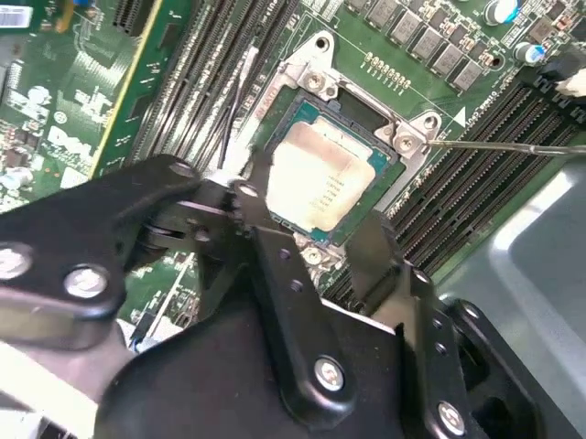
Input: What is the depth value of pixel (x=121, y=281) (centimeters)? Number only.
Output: 6.5
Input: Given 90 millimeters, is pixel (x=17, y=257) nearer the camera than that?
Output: Yep
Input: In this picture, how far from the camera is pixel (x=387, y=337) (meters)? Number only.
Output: 0.091
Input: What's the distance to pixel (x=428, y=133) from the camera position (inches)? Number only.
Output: 6.2
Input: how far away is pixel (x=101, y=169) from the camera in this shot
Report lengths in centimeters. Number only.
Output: 14.5
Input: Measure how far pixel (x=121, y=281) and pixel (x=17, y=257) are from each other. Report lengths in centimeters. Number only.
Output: 1.6
